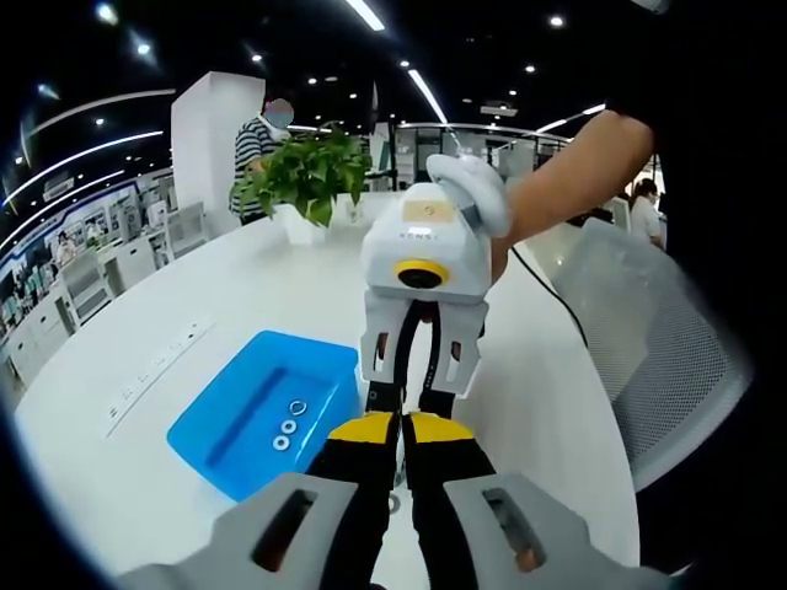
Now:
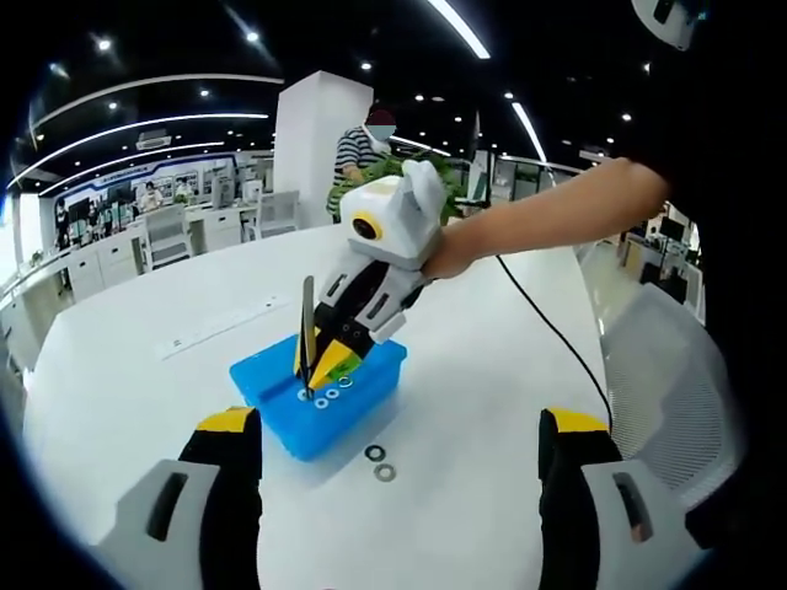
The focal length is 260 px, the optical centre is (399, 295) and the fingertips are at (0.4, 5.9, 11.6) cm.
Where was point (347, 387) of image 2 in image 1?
[301, 414]
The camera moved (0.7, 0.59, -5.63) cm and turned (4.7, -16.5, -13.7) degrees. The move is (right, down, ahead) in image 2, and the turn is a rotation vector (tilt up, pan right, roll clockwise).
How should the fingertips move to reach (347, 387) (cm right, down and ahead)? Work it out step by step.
In image 1: (301, 414)
Lens distortion: too large to triangulate
Estimated depth ~ 29.0 cm
Right of the camera ~ -6.1 cm
Down from the camera ~ 10.9 cm
From the fingertips = (right, down, depth) - fingertips = (-6.1, 10.9, 29.0) - (0.4, 5.9, 11.6) = (-6.5, 5.0, 17.4) cm
Would closing now pinch that exact spot? no
